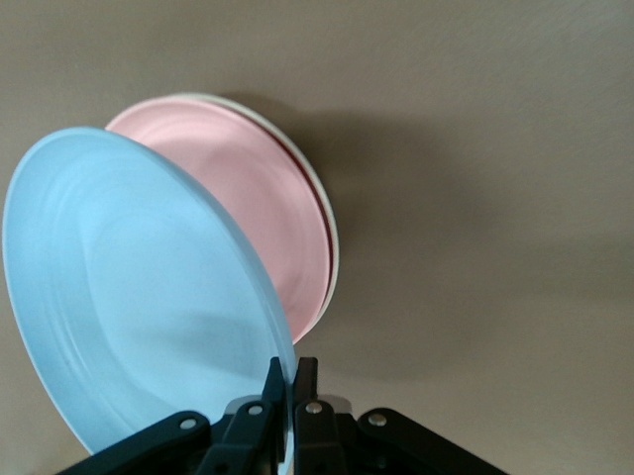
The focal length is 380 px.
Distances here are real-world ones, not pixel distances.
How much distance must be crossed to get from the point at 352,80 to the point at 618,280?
0.640ft

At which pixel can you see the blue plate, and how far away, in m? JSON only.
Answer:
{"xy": [140, 287], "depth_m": 0.209}

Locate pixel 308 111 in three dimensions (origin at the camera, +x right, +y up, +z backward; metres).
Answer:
(-0.007, 0.082, -0.245)

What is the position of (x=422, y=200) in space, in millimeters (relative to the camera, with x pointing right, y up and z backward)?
(65, 24, -241)

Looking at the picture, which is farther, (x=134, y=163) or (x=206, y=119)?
(x=206, y=119)

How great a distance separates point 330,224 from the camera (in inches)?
9.82

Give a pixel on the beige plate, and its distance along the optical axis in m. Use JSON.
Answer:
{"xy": [334, 248], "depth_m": 0.254}

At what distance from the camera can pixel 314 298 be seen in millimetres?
261

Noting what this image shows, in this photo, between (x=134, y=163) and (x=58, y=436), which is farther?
(x=58, y=436)

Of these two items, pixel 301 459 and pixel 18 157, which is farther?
pixel 18 157

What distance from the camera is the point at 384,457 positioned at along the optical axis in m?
0.102

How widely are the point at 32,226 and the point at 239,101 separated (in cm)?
14.2

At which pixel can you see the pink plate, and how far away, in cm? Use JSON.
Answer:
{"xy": [268, 198], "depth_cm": 25.3}

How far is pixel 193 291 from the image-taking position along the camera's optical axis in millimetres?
194

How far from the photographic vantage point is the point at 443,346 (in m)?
0.272

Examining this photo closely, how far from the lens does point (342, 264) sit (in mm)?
273

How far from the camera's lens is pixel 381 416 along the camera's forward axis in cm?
10.9

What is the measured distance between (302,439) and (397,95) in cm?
19.3

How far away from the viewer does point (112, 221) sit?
198mm

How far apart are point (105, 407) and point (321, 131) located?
0.217 metres
